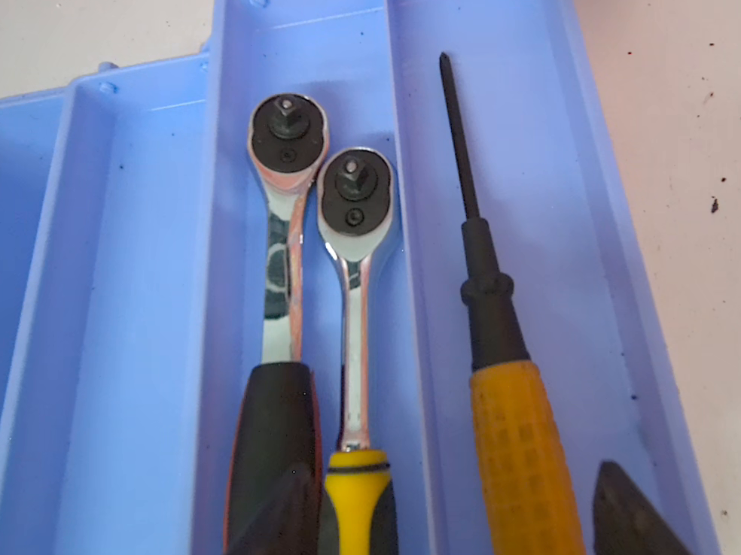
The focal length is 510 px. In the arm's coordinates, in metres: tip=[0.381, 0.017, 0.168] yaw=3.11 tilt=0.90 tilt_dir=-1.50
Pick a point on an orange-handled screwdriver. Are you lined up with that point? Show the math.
Orange-handled screwdriver: pixel (524, 497)
Where the gripper would land if lowered straight down: (460, 478)
Error right in the picture ≈ 0.016 m
Error up in the picture ≈ -0.002 m
Picture right, in the arm's axes = (cos(yaw), sin(yaw)) = (cos(3.11), sin(3.11)) = (-1.000, 0.032)
Picture up, in the arm's axes = (-sin(yaw), cos(yaw)) = (-0.032, -1.000)
Move = error right × picture right + error up × picture up = 0.016 × (-1.000, 0.032) + (-0.002) × (-0.032, -1.000) = (-0.016, 0.003) m
New position = tip + move = (0.381, 0.017) + (-0.016, 0.003) = (0.365, 0.020) m
Length of the move = √((-0.016)² + 0.003²) = 0.016 m
Lined up (within 0.02 m)? 0.016 < 0.02, so yes
